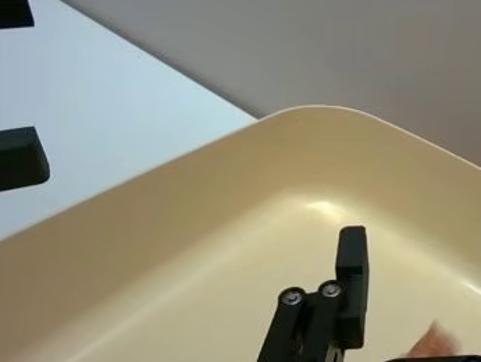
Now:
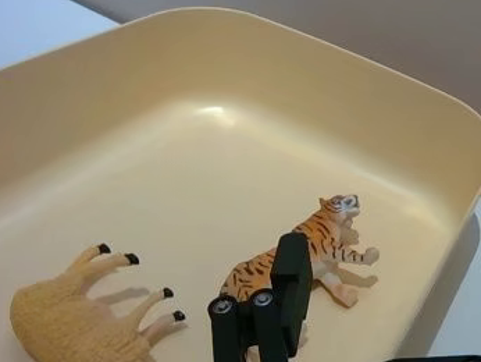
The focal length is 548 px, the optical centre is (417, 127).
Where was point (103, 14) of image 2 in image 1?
[216, 92]
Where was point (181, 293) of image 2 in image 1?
out of view
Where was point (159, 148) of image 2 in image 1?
[267, 244]
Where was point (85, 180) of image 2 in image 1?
[197, 276]
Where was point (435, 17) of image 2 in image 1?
out of view
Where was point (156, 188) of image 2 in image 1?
[264, 291]
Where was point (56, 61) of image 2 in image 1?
[185, 161]
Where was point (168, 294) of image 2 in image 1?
out of view
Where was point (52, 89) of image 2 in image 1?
[178, 187]
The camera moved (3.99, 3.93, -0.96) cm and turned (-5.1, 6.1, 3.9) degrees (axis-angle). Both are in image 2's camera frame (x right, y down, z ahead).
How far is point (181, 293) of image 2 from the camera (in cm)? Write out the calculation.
In image 1: out of view, so can't triangulate
Depth by eye ≈ 28.8 cm
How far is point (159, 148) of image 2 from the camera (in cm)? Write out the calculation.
In image 1: (267, 244)
Lens distortion: small
Corrected for the turn = (267, 244) rotated by (5.1, -6.1, -3.9) degrees = (212, 209)
Shift in y = 209 − 148 = 61 px
Pixels from centre = 209 − 127 = 82 px
Depth = (focal length × move down − pixels from centre × move ahead) / shift = (548 × 3.93 − 82 × (-0.96)) / 61 = (2153.64 − (-78.72)) / 61 = 2232.36 / 61 = 36.6 cm
